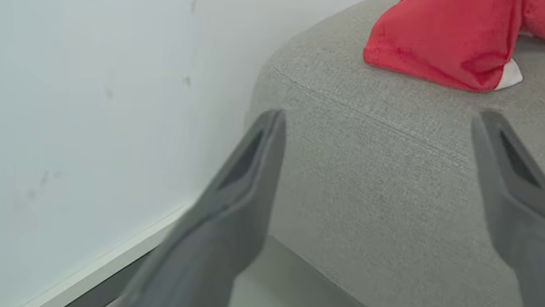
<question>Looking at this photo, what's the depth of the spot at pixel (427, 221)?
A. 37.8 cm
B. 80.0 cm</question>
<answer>A</answer>
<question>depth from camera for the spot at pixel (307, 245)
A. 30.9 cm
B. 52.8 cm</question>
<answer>B</answer>
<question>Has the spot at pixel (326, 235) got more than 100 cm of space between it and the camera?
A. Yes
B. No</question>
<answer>B</answer>
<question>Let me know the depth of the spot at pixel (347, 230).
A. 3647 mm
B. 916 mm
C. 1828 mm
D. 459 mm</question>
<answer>D</answer>
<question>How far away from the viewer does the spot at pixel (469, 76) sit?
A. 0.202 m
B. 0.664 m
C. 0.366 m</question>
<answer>C</answer>
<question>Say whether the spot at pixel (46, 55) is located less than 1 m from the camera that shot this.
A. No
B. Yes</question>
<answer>B</answer>
